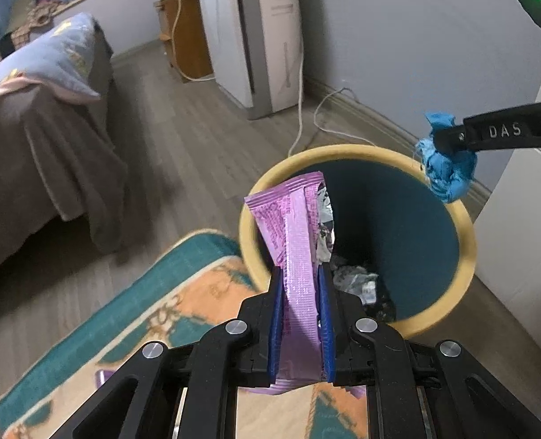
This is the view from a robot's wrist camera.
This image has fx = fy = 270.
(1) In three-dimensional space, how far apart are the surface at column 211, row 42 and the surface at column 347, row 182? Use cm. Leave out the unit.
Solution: 91.4
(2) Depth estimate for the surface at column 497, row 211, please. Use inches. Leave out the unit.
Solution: 13.7
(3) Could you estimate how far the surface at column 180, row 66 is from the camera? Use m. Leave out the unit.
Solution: 1.233
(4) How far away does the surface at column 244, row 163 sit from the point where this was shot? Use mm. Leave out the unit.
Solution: 782
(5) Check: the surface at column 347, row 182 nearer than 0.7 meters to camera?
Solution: Yes
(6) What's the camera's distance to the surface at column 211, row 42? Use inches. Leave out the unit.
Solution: 36.1
